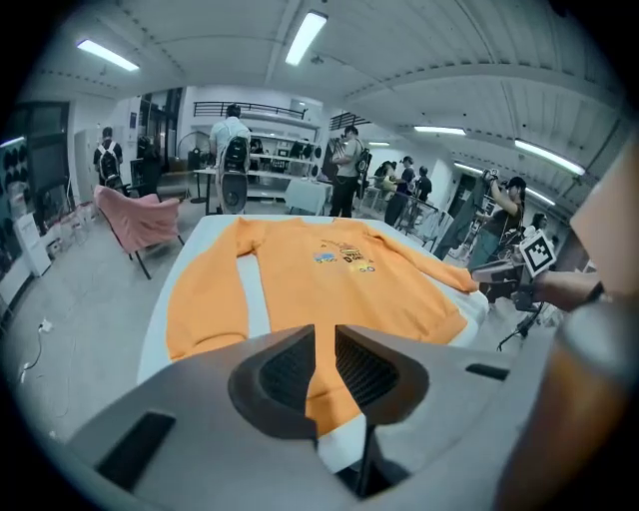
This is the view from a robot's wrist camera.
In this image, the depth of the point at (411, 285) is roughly 31.1 cm.
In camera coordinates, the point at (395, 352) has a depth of 6.8 cm.
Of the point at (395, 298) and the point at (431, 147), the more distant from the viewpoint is the point at (431, 147).
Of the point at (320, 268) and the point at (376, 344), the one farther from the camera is the point at (320, 268).
